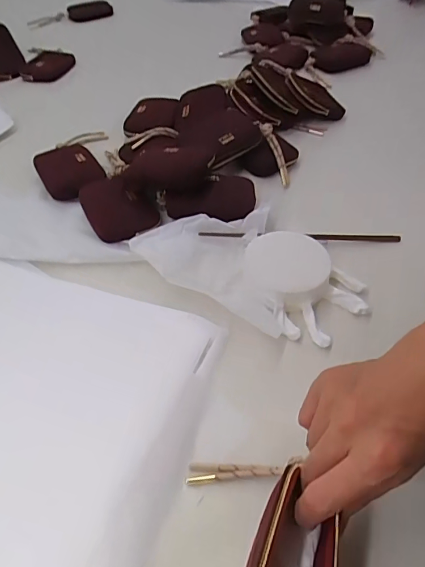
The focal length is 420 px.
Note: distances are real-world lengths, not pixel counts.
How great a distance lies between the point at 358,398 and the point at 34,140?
972mm

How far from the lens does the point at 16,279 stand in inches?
18.99

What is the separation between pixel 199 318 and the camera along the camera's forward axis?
43.6 centimetres

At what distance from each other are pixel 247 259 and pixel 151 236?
0.398 feet

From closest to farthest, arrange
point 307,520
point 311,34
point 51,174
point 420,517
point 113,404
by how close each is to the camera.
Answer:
point 307,520 → point 420,517 → point 113,404 → point 51,174 → point 311,34

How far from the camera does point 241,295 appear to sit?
1.483 feet

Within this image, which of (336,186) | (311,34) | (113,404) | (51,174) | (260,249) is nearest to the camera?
(113,404)

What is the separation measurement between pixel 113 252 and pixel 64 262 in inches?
2.36

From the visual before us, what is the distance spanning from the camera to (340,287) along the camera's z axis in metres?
0.458

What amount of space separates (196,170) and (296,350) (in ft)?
0.895

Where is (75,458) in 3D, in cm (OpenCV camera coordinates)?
(-12.9, 16.5, 39.1)

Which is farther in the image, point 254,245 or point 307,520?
point 254,245

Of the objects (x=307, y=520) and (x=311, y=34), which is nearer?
(x=307, y=520)

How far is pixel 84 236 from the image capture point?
1.721 feet

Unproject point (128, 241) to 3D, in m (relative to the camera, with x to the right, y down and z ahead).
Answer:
(-0.101, -0.051, 0.499)

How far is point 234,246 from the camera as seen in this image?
1.642 ft

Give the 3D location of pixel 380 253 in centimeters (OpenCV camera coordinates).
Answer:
(20.4, -3.7, 50.4)

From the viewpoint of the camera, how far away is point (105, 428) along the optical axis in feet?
1.321

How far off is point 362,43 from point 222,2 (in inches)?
22.35

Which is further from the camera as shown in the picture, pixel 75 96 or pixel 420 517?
pixel 75 96

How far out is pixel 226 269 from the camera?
1.566 feet

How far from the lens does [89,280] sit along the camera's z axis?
0.478m

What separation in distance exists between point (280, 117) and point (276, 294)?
1.202 ft
